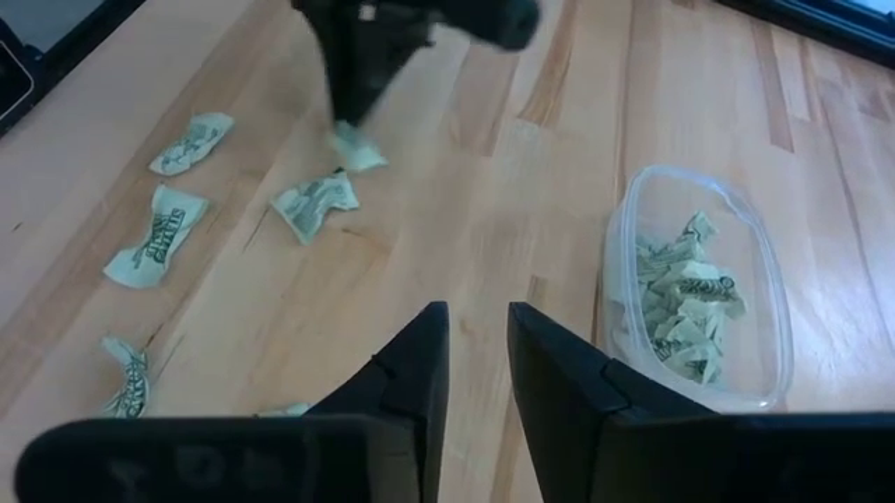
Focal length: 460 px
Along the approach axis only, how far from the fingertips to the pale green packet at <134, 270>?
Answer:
That'd be 11.6 cm.
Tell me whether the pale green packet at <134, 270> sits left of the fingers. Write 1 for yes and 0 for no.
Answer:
1
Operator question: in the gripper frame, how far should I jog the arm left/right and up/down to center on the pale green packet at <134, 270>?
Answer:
It's 16.9 cm left and 3.6 cm down in the gripper's frame.
